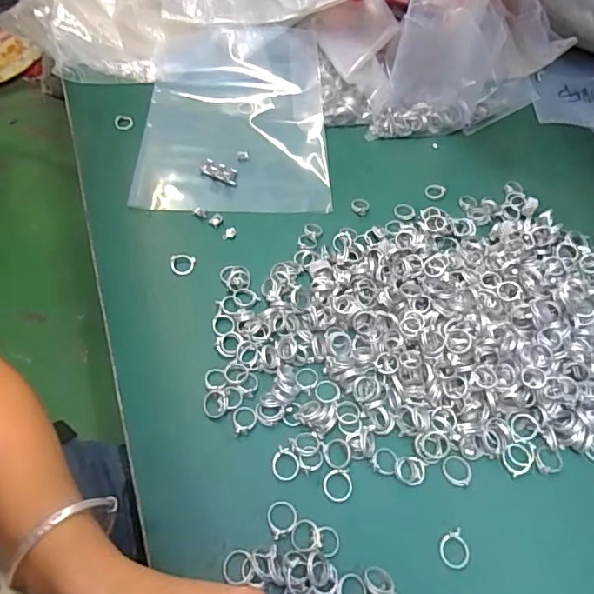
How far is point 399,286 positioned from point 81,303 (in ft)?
3.366

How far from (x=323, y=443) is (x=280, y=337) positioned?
97 mm

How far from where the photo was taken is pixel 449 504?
1.367 ft

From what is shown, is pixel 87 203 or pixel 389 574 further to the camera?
pixel 87 203

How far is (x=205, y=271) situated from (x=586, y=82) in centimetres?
61.4

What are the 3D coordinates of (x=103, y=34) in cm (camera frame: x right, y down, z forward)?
(-27.5, -37.3, 68.5)

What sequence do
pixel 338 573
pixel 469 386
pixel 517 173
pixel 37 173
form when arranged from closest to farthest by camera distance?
1. pixel 338 573
2. pixel 469 386
3. pixel 517 173
4. pixel 37 173

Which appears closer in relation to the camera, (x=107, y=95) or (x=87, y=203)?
(x=87, y=203)

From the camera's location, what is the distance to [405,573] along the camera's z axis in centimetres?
39.4

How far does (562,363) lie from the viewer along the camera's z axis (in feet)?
1.501

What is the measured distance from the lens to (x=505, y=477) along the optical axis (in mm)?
430

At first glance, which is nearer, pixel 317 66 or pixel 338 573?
pixel 338 573

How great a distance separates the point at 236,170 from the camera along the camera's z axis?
59.5cm

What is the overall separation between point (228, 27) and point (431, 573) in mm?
645

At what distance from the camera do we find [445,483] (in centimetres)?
42.4

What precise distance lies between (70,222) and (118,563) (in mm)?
1278

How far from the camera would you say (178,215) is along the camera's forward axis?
552 mm

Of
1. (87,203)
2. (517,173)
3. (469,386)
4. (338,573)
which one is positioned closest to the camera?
(338,573)

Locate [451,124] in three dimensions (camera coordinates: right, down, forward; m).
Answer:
(0.198, -0.222, 0.649)

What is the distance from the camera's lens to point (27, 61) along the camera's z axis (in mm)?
1739

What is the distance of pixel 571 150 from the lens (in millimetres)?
652

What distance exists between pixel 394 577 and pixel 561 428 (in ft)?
0.592

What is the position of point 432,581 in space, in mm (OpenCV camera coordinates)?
(93, 194, 392)
